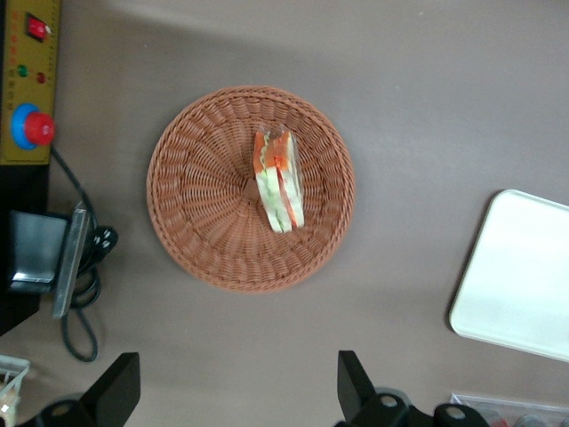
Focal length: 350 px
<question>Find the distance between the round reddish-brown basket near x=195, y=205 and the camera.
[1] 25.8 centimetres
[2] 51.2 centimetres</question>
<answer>[2]</answer>
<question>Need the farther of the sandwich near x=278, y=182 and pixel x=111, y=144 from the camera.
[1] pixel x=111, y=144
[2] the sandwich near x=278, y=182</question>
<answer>[1]</answer>
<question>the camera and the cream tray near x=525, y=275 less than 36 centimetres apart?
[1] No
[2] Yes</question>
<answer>[1]</answer>
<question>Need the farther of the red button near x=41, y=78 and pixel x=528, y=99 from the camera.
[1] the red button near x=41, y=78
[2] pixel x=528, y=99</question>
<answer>[2]</answer>
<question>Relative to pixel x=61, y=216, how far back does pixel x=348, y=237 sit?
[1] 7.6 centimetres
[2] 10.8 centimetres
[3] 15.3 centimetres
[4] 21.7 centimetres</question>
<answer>[2]</answer>
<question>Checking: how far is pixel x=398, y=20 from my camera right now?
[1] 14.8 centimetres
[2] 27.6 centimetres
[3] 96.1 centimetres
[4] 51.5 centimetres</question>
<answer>[4]</answer>
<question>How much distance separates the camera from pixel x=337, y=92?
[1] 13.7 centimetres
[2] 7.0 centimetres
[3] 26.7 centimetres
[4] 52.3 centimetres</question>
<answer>[4]</answer>
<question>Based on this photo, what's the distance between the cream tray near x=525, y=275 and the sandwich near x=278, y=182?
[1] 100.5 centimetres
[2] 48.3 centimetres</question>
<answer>[2]</answer>
